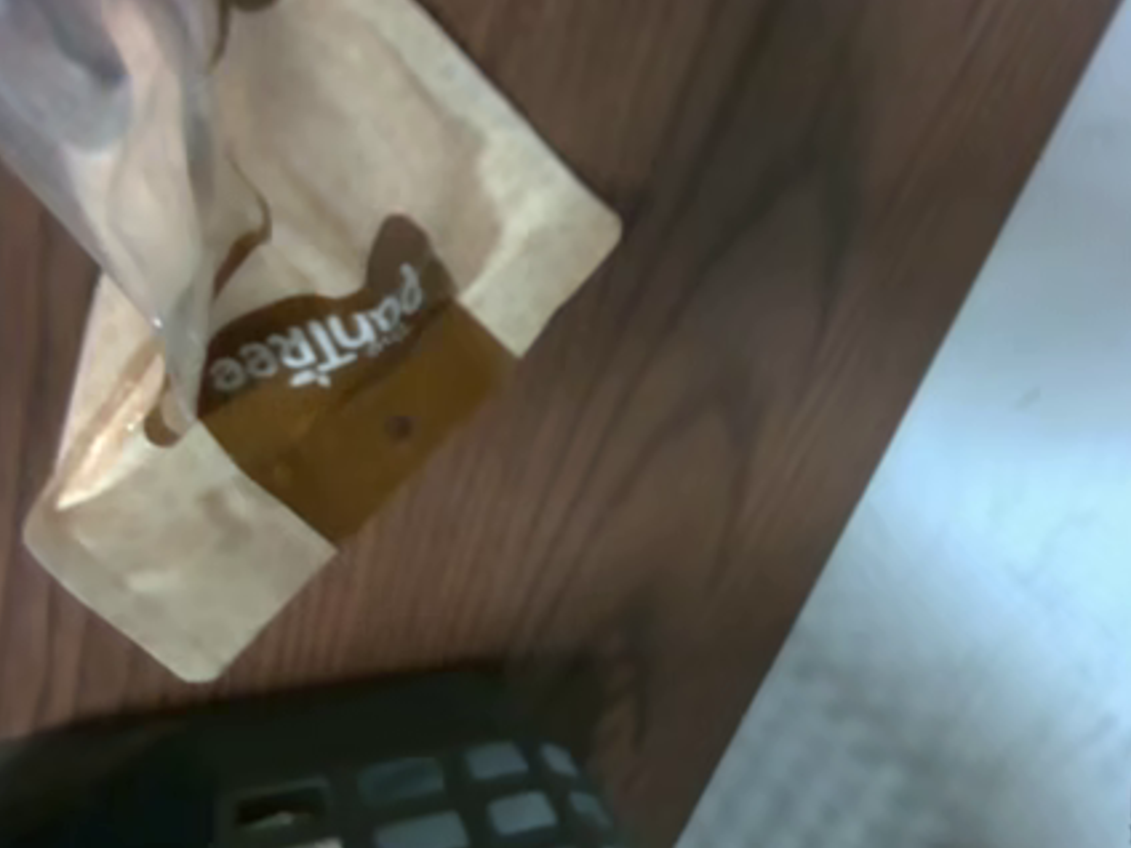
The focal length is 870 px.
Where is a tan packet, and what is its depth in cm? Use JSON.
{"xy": [414, 252], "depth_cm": 19.7}
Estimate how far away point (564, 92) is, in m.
0.22
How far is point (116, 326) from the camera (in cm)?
17.4
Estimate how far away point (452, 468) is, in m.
0.28
